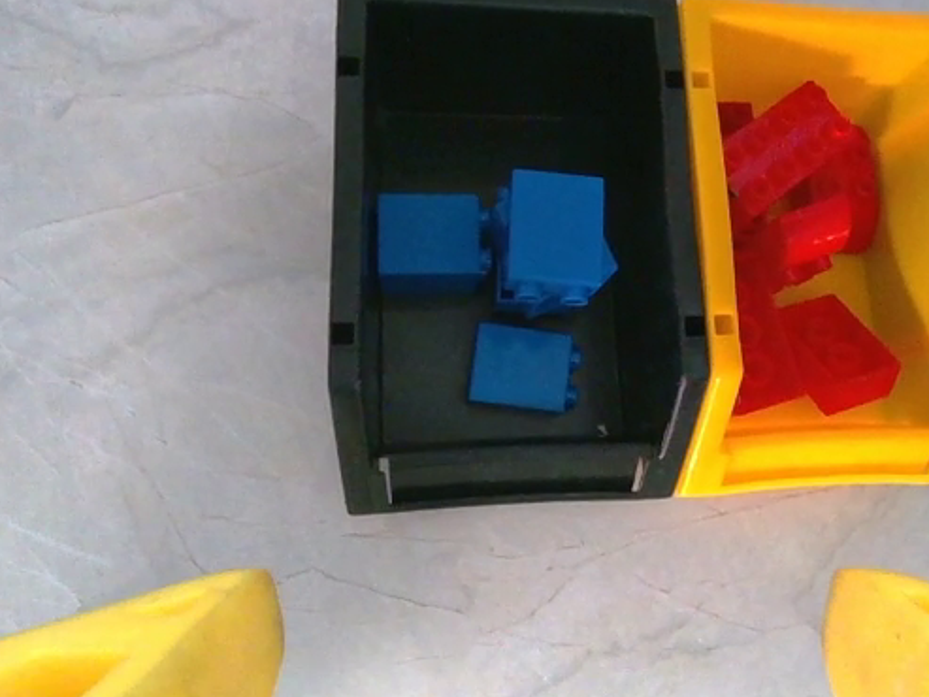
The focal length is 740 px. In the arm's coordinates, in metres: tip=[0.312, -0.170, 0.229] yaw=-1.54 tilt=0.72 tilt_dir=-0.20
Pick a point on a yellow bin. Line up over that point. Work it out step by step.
Yellow bin: at (822, 460)
Where the gripper would land: (446, 544)
Error right in the picture ≈ 0.139 m
Error up in the picture ≈ 0.030 m
Picture right, in the arm's axes = (cos(yaw), sin(yaw)) = (cos(-1.54), sin(-1.54)) = (0.031, -1.000)
Picture up, in the arm's axes = (-sin(yaw), cos(yaw)) = (1.000, 0.031)
Move = error right × picture right + error up × picture up = 0.139 × (0.031, -1.000) + 0.030 × (1.000, 0.031) = (0.034, -0.138) m
Goal = tip + move = (0.312, -0.170) + (0.034, -0.138) = (0.346, -0.308) m
Length of the move = √(0.034² + (-0.138)²) = 0.142 m
Lined up already (within 0.02 m)? 0.142 ≥ 0.02, so no
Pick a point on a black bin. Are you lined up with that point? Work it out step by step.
Black bin: at (357, 253)
Where the gripper would land: (446, 544)
Error right in the picture ≈ -0.035 m
Error up in the picture ≈ 0.090 m
Picture right, in the arm's axes = (cos(yaw), sin(yaw)) = (cos(-1.54), sin(-1.54)) = (0.031, -1.000)
Picture up, in the arm's axes = (-sin(yaw), cos(yaw)) = (1.000, 0.031)
Move = error right × picture right + error up × picture up = -0.035 × (0.031, -1.000) + 0.090 × (1.000, 0.031) = (0.089, 0.038) m
Goal = tip + move = (0.312, -0.170) + (0.089, 0.038) = (0.401, -0.132) m
Length of the move = √(0.089² + 0.038²) = 0.097 m
Lined up (within 0.02 m)? 0.097 ≥ 0.02, so no
